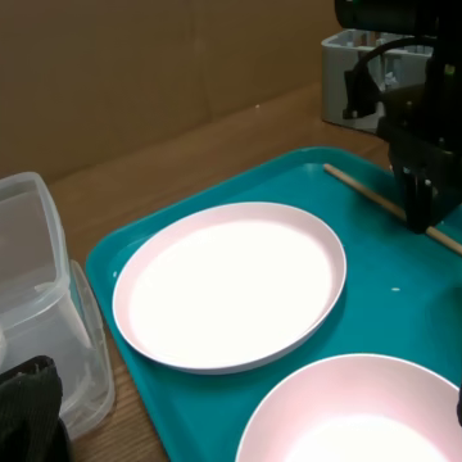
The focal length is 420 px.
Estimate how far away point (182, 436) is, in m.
0.248
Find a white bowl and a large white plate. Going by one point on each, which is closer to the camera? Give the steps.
White bowl: pixel (361, 408), depth ≈ 22.7 cm
Large white plate: pixel (230, 282), depth ≈ 34.6 cm
Compare the depths: 22.7 < 34.6
Closer: white bowl
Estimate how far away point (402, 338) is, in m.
0.283
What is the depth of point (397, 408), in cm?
22.1
